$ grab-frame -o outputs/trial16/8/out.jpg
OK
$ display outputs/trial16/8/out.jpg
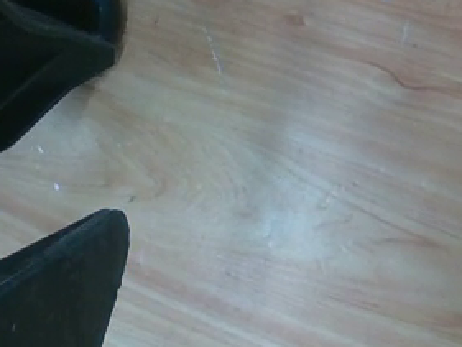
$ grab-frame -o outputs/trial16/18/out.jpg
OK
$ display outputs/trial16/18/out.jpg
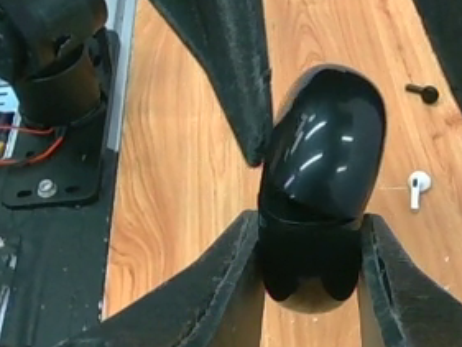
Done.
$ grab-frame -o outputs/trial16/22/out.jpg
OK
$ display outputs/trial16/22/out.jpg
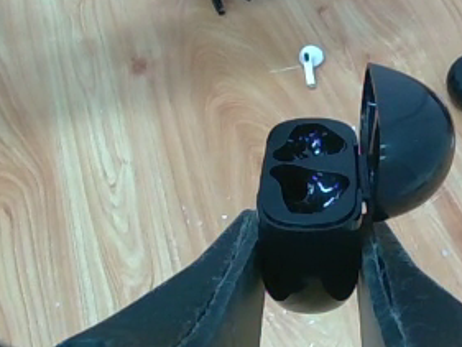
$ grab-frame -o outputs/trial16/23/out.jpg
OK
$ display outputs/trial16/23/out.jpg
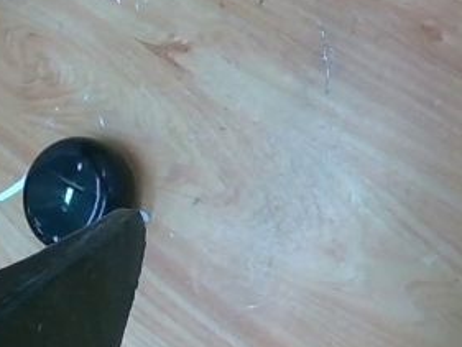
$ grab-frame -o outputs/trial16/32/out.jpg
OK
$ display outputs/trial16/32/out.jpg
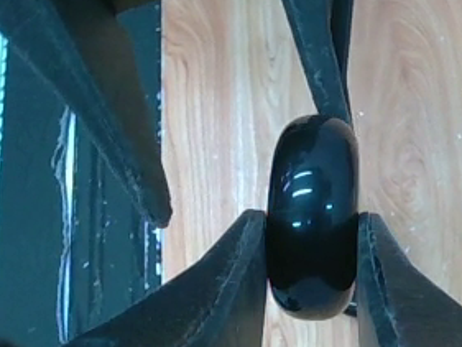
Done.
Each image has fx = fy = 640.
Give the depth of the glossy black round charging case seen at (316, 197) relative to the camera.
Depth: 5.3 inches.

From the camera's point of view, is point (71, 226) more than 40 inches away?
Nope

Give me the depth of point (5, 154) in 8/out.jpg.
It's roughly 13.9 inches from the lens.

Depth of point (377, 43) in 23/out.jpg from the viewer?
9.4 inches from the camera.

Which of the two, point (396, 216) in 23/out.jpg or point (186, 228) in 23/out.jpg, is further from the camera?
Point (186, 228) in 23/out.jpg sits farther back.

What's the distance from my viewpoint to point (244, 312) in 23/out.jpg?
I'd say 10.2 inches.

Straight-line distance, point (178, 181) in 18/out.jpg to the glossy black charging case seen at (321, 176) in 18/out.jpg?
About 15.7 inches, straight-line.

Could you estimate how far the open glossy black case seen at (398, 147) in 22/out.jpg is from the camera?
Roughly 4.7 inches from the viewpoint.

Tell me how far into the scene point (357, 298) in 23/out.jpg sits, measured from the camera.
Maybe 9.4 inches.

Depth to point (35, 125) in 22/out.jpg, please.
17.8 inches.

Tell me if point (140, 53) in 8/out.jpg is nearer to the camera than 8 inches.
Nope

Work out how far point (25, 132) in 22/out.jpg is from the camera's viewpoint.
Roughly 17.7 inches from the viewpoint.

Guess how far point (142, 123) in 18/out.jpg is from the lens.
21.8 inches or so.

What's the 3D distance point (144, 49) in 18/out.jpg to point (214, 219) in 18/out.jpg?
It comes to 8.3 inches.

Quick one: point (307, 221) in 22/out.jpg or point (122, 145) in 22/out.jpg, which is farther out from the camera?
Point (122, 145) in 22/out.jpg, I'd say.

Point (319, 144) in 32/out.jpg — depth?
5.6 inches, roughly.

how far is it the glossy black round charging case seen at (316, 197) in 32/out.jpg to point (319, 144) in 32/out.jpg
I'd say 0.5 inches.

